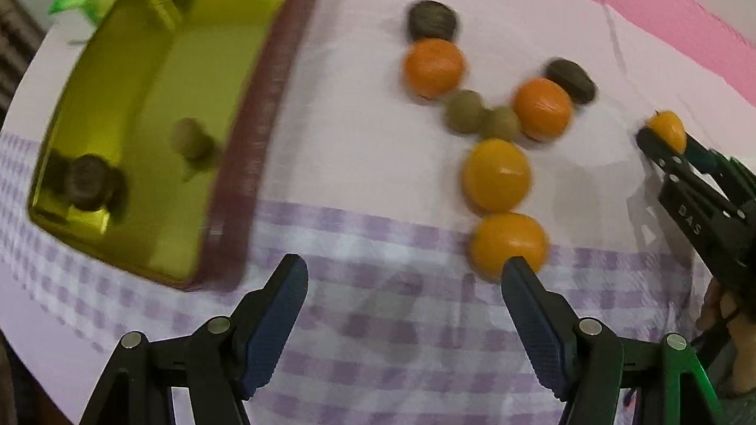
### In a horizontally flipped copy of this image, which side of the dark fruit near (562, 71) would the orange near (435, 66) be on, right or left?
right

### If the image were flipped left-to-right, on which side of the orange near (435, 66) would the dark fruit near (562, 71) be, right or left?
left

